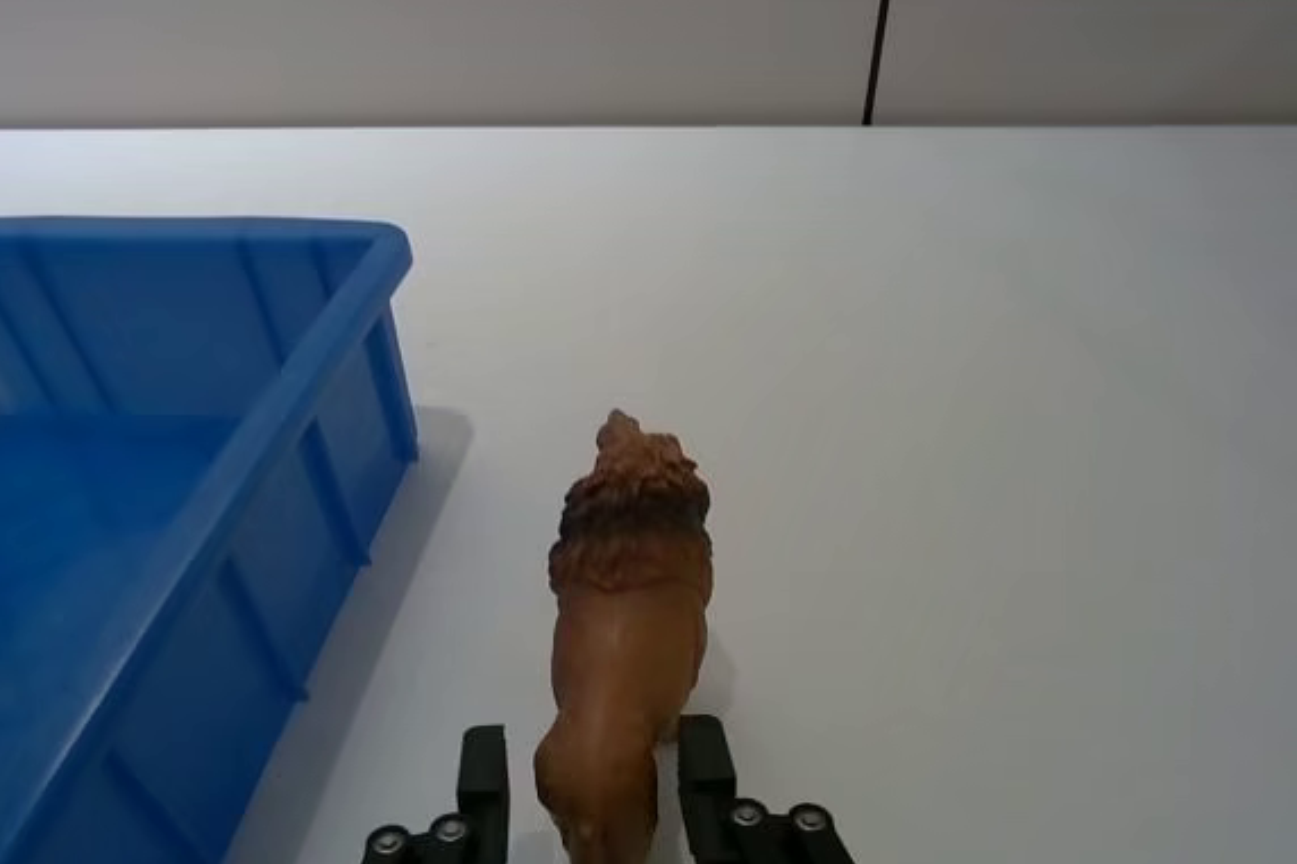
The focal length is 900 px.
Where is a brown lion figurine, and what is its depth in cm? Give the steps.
Location: (633, 547)
Opposite edges: (551, 671), (695, 681)
Apparent size = sqrt((695 - 551)**2 + (681 - 671)**2) = 144 px
True size ~ 2.9 cm
Distance = focal length * true size / apparent size = 900 * 2.9 / 144 = 18.1 cm
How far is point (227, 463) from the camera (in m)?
0.19
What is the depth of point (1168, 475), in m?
0.26
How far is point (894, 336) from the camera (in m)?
0.32
